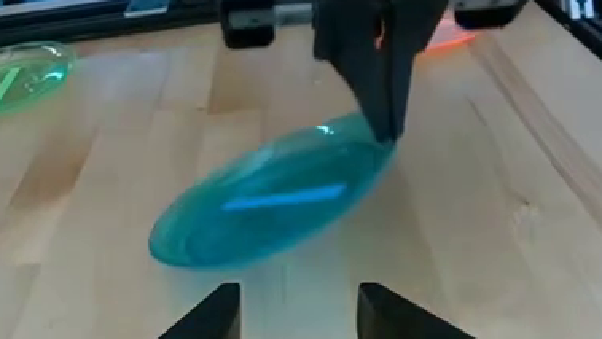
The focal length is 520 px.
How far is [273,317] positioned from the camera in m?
0.269

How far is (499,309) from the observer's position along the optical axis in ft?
0.872

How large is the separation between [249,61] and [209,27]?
0.109 m

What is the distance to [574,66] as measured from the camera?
0.456m

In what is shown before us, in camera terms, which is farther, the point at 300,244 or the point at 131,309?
the point at 300,244

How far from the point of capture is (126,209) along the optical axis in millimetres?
349

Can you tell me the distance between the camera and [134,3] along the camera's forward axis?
24.65 inches

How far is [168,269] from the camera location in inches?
11.83

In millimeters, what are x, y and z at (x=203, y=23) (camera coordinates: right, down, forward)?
(-115, -169, 605)

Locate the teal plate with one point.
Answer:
(269, 207)

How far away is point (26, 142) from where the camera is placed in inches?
16.98

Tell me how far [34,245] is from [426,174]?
26.7 cm

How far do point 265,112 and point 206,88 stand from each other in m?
0.076

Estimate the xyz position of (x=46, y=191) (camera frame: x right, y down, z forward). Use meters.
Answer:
(-0.193, 0.016, 0.373)

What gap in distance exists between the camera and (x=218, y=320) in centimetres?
8.2

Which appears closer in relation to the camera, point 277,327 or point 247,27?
point 277,327

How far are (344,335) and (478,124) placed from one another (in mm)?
212

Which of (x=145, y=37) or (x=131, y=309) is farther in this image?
(x=145, y=37)
